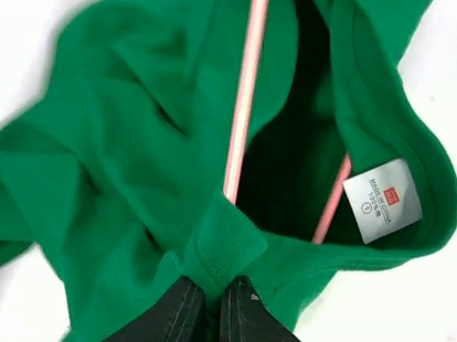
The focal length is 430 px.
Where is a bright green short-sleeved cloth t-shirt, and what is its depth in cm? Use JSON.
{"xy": [105, 174], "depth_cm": 32.9}
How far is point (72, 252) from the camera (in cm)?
32.1
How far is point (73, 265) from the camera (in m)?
0.319
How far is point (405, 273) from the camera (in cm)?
38.5
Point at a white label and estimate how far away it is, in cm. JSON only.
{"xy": [382, 194], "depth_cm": 19.3}
